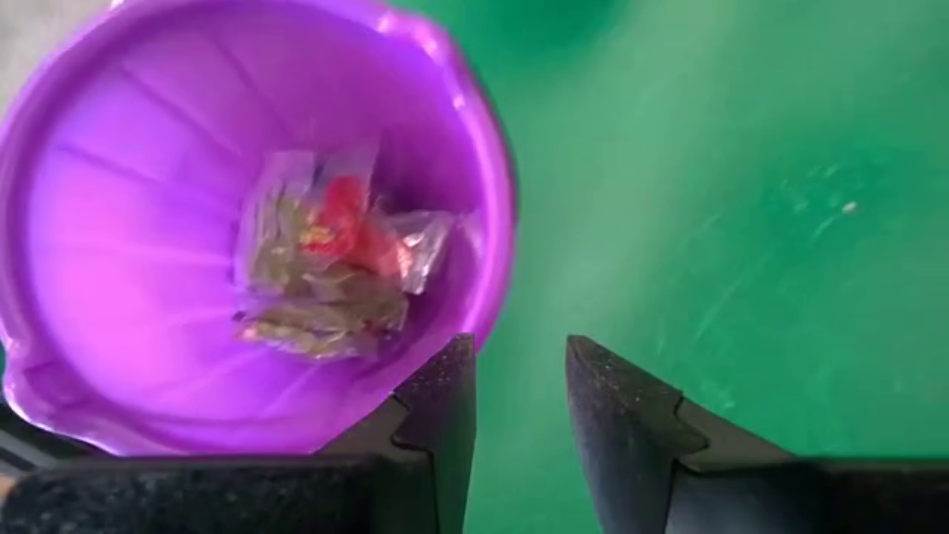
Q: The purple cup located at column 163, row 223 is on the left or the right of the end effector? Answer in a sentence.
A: With the gripper as reference, the purple cup located at column 163, row 223 sits to the left.
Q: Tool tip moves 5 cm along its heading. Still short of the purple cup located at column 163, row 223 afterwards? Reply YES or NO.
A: YES
